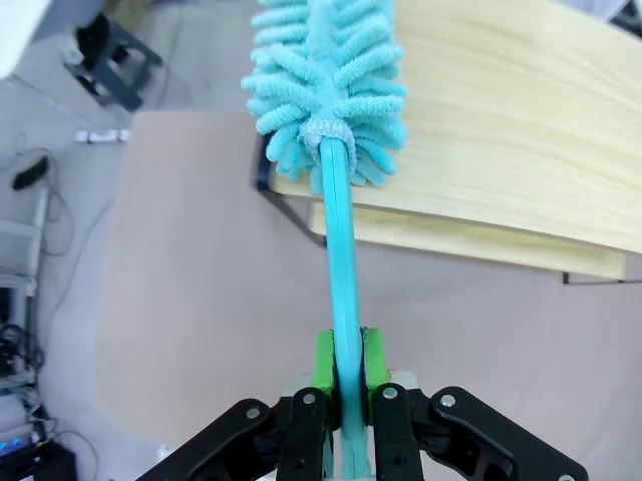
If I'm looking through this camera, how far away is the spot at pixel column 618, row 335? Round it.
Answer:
Roughly 48cm.
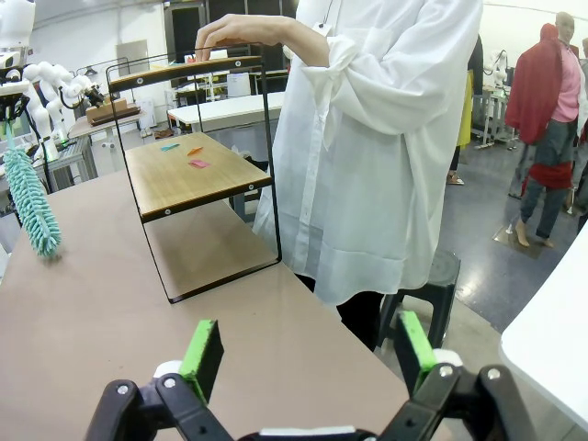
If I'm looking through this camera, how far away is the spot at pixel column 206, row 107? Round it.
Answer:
Roughly 219cm.
